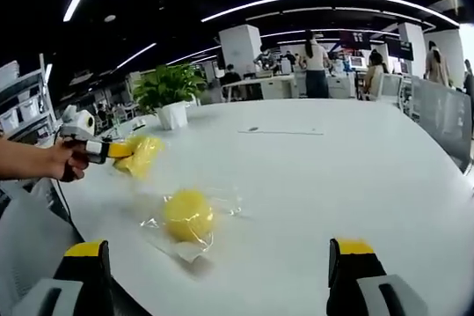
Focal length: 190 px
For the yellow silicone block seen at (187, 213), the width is 7.2 cm.
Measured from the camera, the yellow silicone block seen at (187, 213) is 25.4 cm away.
